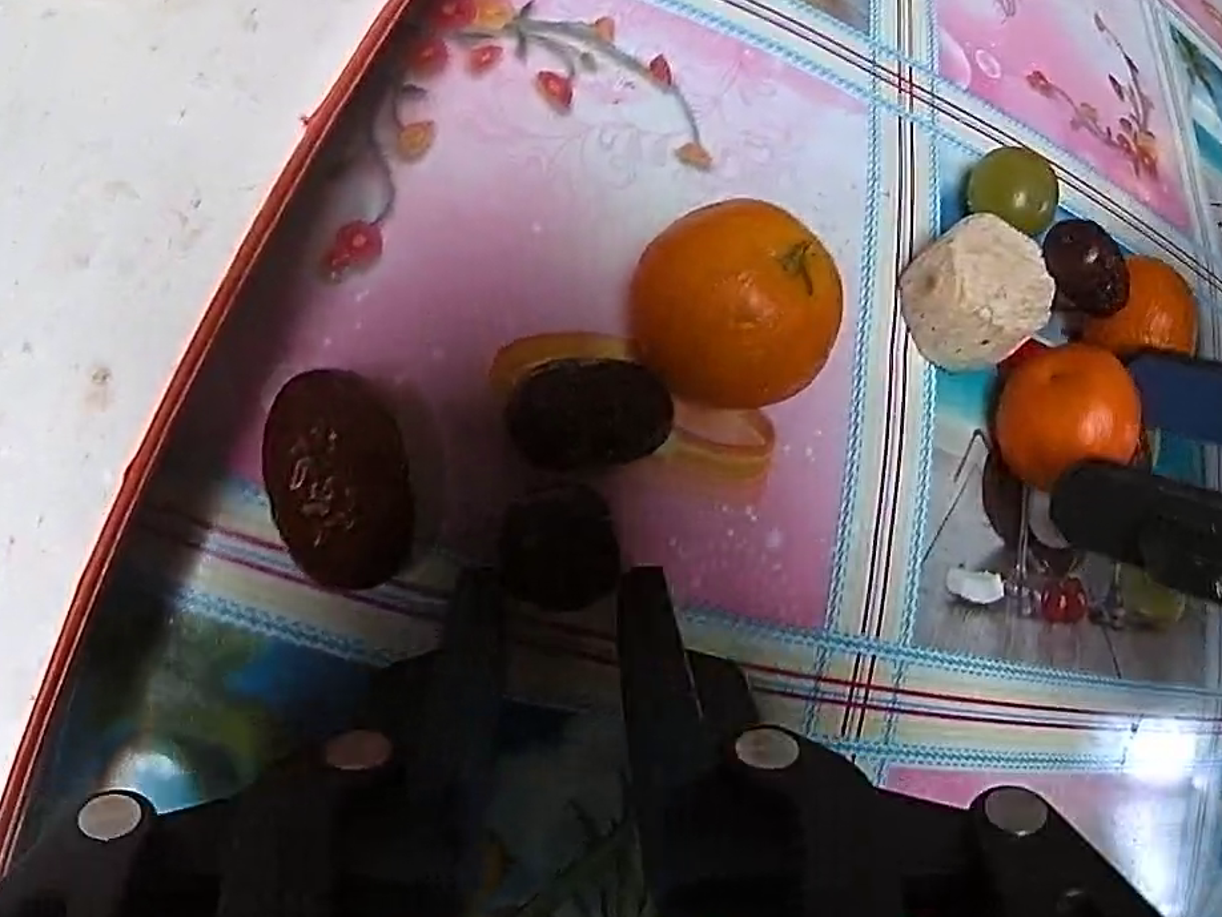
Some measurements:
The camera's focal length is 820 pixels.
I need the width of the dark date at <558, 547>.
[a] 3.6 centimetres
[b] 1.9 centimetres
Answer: [b] 1.9 centimetres
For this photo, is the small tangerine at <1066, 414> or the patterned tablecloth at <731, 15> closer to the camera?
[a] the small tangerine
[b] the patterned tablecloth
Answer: [a] the small tangerine
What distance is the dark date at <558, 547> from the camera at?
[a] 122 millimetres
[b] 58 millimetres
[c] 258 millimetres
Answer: [a] 122 millimetres
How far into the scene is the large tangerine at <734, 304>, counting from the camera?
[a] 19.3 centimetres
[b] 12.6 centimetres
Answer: [b] 12.6 centimetres
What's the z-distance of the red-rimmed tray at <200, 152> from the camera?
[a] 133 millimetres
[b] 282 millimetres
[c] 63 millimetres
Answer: [a] 133 millimetres
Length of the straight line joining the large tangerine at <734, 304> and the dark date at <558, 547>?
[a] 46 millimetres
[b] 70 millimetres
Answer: [a] 46 millimetres
